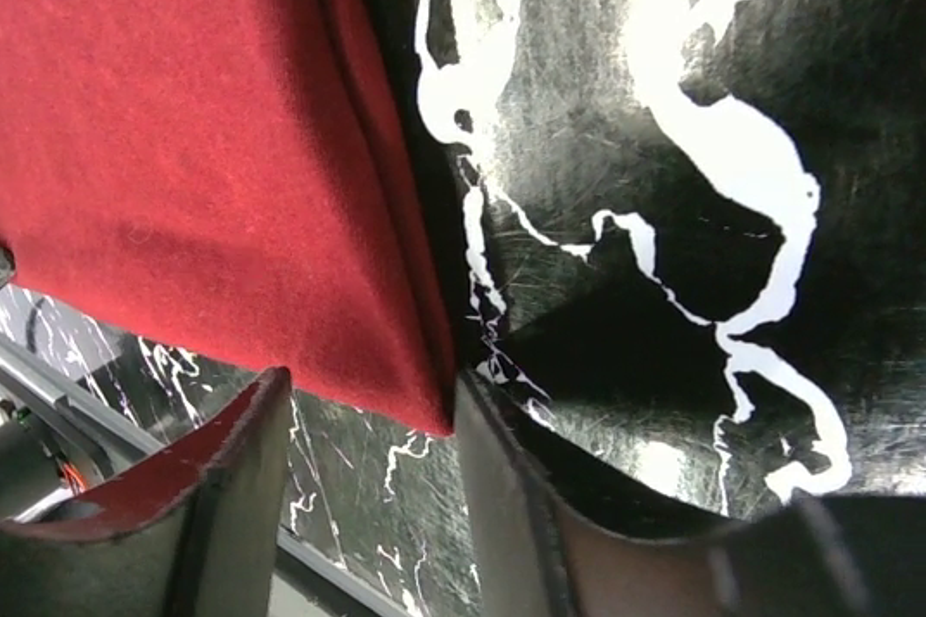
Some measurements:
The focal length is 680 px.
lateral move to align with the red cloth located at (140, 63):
left by 5 centimeters
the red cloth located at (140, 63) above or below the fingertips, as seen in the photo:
above
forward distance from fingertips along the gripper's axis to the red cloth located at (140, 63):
6 centimeters
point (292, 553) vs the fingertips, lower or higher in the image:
lower
